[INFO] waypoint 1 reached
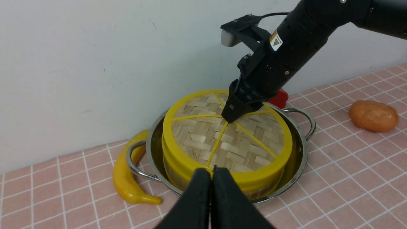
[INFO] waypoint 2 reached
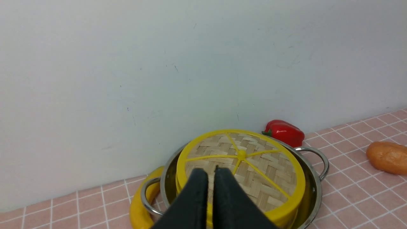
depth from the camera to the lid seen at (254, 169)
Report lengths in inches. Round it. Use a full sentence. The estimated depth of the lid seen at (254, 169) from the camera is 18 in.
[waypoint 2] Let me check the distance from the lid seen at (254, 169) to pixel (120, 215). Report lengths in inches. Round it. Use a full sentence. The distance of the lid seen at (254, 169) from pixel (120, 215) is about 10 in.
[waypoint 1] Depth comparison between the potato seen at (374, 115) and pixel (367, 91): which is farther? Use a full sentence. Of the potato seen at (374, 115) and pixel (367, 91), the one with the larger depth is pixel (367, 91).
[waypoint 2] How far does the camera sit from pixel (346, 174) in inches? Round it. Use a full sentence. Seen from the camera, pixel (346, 174) lies at a depth of 24 in.
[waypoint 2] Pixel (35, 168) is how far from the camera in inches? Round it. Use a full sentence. Pixel (35, 168) sits 20 in from the camera.
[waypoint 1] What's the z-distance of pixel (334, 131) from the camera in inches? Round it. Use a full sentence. Pixel (334, 131) lies at roughly 25 in from the camera.
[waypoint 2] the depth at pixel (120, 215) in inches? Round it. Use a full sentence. As far as I can tell, pixel (120, 215) is 20 in from the camera.
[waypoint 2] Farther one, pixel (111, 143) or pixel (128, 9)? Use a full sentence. Comparing pixel (128, 9) and pixel (111, 143), the more distant object is pixel (111, 143).
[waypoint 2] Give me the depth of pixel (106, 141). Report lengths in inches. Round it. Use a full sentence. Pixel (106, 141) lies at roughly 21 in from the camera.
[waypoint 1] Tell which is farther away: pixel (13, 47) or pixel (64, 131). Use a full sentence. Of pixel (13, 47) and pixel (64, 131), the one with the larger depth is pixel (64, 131).
